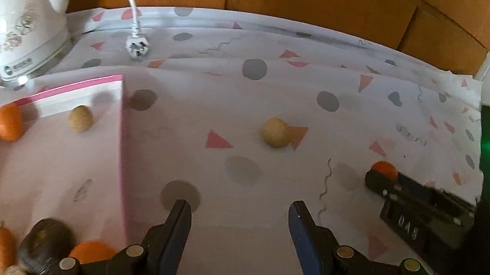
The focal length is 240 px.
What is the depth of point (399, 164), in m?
0.233
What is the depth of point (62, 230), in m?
0.117
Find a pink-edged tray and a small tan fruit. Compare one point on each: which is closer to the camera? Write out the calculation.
Pink-edged tray: at (57, 172), depth ~ 16.3 cm
Small tan fruit: at (276, 134), depth ~ 21.1 cm
Depths: 16.3 < 21.1
Closer to the camera: pink-edged tray
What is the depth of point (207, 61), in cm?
27.3
